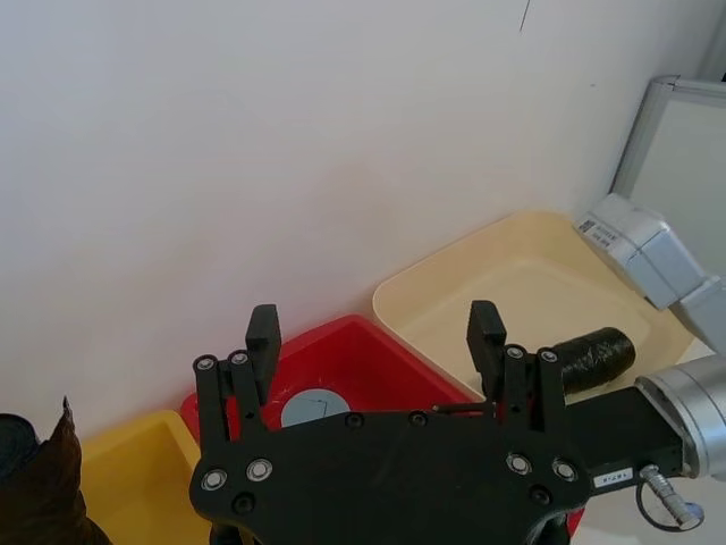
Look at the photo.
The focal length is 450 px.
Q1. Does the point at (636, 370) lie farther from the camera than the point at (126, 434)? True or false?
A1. True

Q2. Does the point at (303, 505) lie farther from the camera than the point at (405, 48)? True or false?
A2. False

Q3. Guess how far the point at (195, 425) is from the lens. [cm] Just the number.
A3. 32.8

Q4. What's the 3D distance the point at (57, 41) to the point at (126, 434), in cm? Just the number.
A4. 24.9

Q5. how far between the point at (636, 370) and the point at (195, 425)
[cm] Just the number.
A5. 44.5

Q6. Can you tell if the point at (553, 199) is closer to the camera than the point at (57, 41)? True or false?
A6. False

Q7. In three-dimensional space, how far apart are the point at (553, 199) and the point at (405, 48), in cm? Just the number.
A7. 42.0

